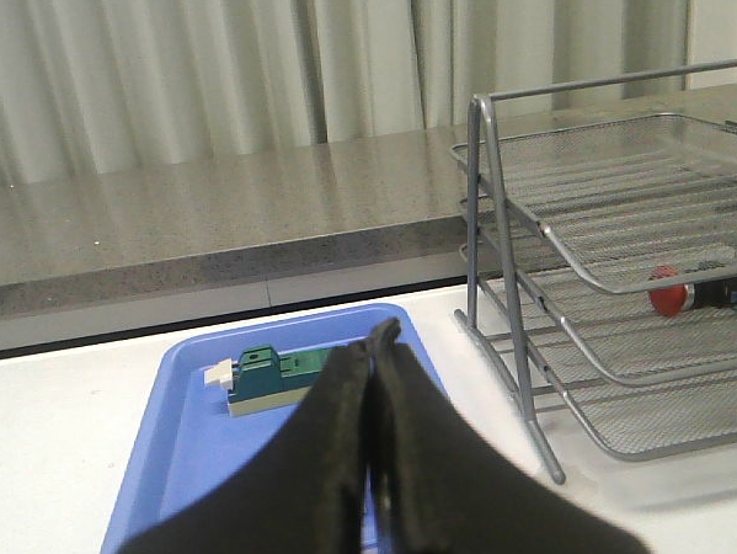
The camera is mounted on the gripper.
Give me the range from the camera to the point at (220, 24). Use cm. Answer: 111.3
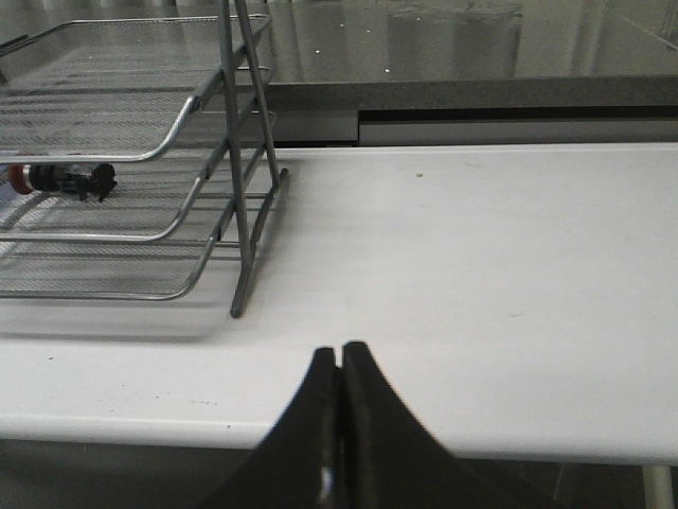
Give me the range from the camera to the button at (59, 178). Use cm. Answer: 44.2
